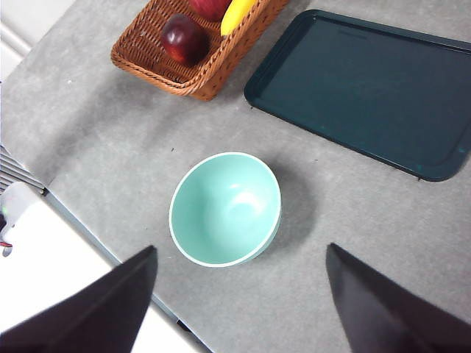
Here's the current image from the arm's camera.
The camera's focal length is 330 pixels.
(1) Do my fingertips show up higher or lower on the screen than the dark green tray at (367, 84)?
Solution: lower
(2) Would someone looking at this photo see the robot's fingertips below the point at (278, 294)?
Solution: no
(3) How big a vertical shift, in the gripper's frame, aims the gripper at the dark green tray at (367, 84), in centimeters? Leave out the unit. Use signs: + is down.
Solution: -3.0
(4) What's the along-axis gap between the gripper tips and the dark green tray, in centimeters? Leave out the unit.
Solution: 29.4
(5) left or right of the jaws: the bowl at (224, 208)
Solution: left
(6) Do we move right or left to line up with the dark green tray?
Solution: right
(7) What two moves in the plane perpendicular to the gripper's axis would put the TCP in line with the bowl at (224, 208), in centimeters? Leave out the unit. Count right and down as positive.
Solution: -2.0, 10.3
